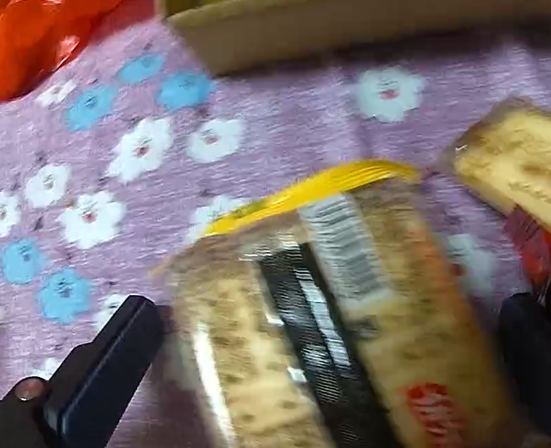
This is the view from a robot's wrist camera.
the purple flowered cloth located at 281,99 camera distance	0.138m
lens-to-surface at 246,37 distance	0.123m
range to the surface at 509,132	0.107m
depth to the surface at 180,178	0.134m
